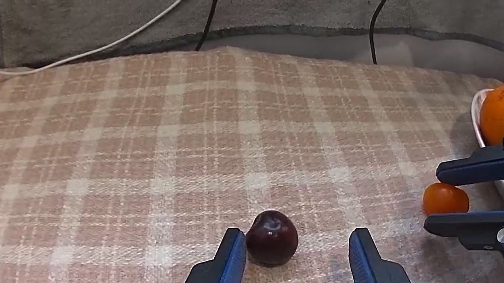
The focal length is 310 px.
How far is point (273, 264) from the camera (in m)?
0.131
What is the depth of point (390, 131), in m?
0.213
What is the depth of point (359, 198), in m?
0.168
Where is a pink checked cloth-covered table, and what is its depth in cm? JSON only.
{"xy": [103, 145], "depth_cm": 15.2}
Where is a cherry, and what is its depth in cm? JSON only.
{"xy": [272, 236], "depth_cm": 12.6}
